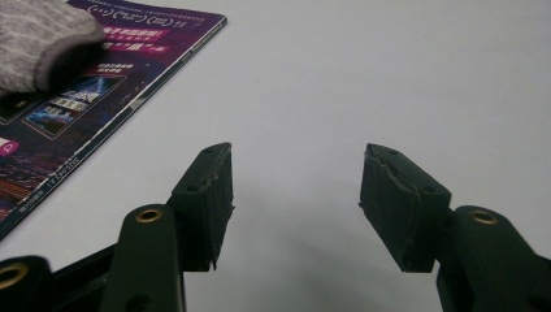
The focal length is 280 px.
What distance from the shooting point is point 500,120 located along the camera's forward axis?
0.17 m

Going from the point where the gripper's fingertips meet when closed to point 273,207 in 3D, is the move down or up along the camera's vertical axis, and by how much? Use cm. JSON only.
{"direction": "down", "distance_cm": 1.9}

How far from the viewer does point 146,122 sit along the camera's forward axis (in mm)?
191

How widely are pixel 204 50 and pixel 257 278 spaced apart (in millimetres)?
205

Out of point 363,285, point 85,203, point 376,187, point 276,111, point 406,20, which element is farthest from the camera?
point 406,20

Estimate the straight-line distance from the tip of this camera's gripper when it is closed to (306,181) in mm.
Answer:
41

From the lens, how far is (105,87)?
0.690ft

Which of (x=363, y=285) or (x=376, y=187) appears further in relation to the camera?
(x=363, y=285)

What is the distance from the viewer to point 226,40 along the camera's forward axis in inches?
10.24

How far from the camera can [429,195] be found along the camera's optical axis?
0.07m

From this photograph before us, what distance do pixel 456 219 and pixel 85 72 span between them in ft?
0.88

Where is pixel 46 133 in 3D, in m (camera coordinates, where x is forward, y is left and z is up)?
(0.181, 0.148, 0.015)

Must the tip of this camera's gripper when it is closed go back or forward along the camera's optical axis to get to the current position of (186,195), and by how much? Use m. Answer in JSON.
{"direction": "back", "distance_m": 0.040}

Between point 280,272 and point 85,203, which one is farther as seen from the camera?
point 85,203

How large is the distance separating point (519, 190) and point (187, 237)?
0.526 feet

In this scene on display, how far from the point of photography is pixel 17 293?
51 mm

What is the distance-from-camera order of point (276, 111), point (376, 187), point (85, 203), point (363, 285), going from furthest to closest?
1. point (276, 111)
2. point (85, 203)
3. point (363, 285)
4. point (376, 187)

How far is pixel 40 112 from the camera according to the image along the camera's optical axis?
196 mm

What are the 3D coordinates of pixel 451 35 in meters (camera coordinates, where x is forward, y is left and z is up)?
(0.244, -0.154, 0.105)

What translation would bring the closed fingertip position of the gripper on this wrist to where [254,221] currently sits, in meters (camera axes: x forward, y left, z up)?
(0.026, 0.019, -0.026)

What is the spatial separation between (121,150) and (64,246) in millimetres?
62

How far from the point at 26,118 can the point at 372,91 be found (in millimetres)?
240

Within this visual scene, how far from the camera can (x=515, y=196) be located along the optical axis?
0.14m

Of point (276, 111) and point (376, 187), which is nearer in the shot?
point (376, 187)

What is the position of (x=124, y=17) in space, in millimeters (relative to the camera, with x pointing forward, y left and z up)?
(292, 157, 144)

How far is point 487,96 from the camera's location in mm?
189

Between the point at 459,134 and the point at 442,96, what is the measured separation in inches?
1.44
